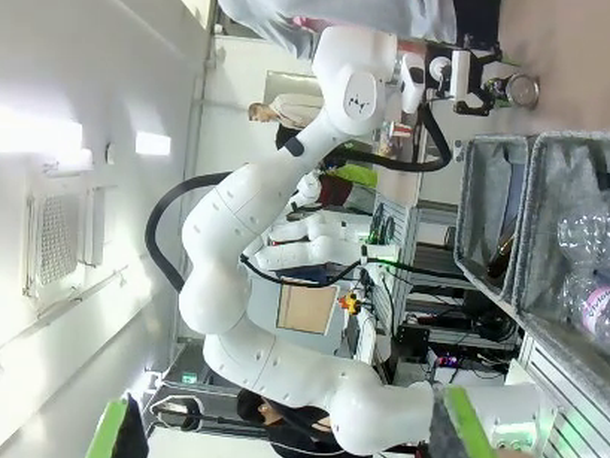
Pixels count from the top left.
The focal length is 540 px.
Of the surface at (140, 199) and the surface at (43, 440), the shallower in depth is the surface at (43, 440).
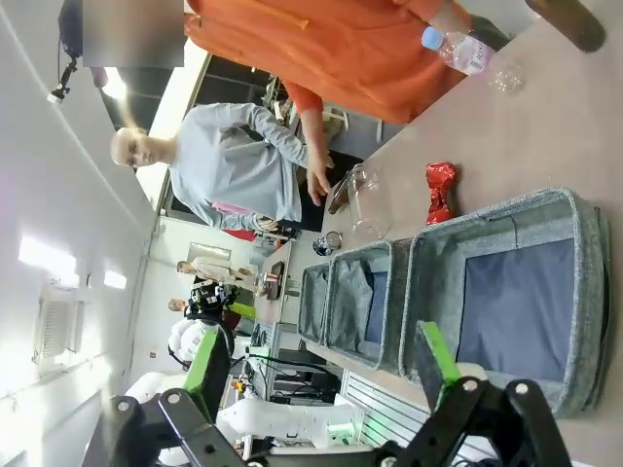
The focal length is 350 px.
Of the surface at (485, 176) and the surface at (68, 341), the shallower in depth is the surface at (485, 176).
